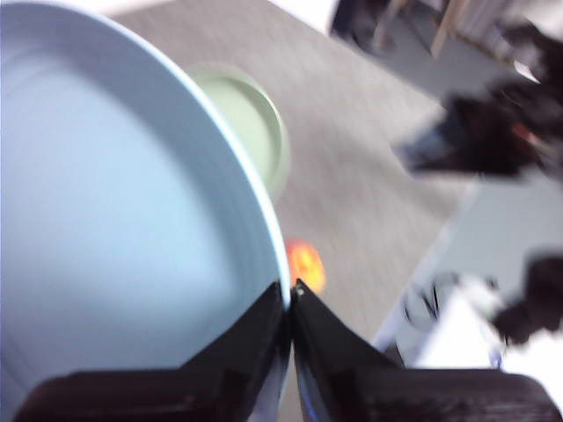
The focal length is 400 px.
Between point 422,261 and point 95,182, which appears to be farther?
point 422,261

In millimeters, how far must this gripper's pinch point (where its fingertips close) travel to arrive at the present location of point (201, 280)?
39

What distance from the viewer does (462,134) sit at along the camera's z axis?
26.7cm

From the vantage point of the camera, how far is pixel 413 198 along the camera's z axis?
0.699 meters

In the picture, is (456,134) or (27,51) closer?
(27,51)

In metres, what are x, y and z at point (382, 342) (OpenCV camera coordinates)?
(0.121, 0.168, 0.514)

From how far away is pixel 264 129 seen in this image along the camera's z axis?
20.07 inches

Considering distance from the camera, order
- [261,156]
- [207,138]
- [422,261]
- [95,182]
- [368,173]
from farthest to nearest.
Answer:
[368,173]
[422,261]
[261,156]
[95,182]
[207,138]

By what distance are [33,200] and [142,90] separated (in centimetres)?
7.0

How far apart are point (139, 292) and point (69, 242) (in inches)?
1.43

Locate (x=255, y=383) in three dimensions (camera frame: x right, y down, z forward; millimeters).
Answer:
(-6, 34, 79)

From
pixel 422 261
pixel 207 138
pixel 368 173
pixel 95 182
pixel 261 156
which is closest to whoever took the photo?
pixel 207 138

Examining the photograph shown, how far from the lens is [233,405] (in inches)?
2.50

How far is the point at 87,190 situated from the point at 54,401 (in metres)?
0.122

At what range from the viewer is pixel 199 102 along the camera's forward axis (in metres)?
0.132

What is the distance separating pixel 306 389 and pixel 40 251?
5.25 inches

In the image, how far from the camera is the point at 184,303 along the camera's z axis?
156 millimetres

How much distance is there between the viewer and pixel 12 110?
162mm

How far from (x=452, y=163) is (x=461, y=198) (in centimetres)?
50.5

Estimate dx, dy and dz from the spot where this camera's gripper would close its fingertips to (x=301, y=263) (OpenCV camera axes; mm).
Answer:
(16, 36, 353)

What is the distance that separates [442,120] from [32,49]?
245 millimetres

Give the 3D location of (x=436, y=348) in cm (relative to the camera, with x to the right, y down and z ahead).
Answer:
(19.3, 17.8, 52.1)

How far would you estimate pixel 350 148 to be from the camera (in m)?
0.744

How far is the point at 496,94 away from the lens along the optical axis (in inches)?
10.67

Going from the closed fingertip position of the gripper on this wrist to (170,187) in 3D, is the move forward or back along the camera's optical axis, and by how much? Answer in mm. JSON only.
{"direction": "forward", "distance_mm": 19}

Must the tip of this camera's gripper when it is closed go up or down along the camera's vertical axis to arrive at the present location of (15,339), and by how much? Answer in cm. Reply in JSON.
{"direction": "down", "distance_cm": 3.1}

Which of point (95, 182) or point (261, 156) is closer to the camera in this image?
point (95, 182)
